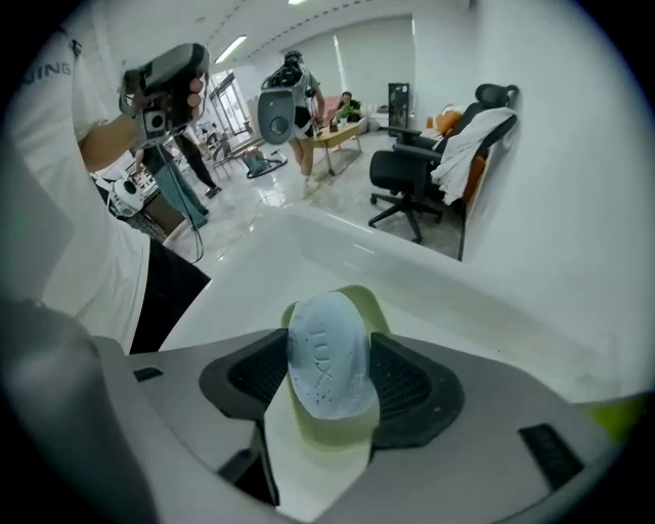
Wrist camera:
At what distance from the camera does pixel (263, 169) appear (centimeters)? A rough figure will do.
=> 249
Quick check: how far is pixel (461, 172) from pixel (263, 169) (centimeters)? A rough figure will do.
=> 291
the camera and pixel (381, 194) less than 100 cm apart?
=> Nope
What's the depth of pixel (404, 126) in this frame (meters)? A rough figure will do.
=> 2.26
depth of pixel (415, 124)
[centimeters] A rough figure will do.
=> 230
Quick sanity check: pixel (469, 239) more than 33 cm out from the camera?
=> Yep
